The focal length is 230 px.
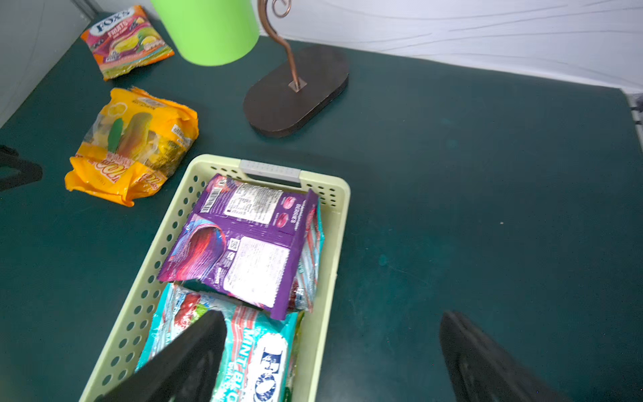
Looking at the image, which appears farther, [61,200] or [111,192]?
[61,200]

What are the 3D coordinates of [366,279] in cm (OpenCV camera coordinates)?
(5.3, 10.8, 31.3)

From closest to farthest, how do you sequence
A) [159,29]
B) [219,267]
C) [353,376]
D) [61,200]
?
[219,267], [353,376], [61,200], [159,29]

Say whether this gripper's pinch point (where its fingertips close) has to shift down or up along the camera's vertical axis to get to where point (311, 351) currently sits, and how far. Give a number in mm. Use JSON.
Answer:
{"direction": "down", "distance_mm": 99}

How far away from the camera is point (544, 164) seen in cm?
36.5

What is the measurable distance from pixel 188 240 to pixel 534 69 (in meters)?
0.63

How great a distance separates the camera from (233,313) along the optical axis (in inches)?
9.55

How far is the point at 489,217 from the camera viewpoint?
0.34 meters

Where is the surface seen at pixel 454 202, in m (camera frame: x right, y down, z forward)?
(0.194, 0.009, 0.349)

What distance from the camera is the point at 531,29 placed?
37.2cm

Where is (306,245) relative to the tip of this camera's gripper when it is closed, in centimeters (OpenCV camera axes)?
(-2.8, 0.7, 18.6)

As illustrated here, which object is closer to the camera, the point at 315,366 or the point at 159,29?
the point at 315,366

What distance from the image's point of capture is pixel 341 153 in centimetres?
38.8

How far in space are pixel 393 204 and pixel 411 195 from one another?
0.03 metres

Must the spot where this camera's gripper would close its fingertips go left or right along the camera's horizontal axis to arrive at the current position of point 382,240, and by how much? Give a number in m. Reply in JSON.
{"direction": "right", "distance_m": 0.078}

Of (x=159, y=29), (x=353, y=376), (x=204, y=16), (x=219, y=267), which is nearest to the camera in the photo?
(x=204, y=16)

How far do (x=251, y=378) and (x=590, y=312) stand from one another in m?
0.42

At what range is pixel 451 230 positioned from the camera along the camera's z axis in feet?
1.09

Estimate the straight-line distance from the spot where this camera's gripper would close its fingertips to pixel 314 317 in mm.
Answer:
181

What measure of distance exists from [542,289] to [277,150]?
431mm

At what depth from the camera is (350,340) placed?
0.942ft

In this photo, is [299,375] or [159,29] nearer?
[299,375]

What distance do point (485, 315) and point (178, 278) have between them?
380 mm

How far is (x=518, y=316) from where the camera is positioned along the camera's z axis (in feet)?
0.95

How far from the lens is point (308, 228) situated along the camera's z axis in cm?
28.2

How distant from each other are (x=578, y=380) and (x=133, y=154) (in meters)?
0.65

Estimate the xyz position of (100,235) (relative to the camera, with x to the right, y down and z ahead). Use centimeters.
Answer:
(-35.3, 5.7, 34.9)
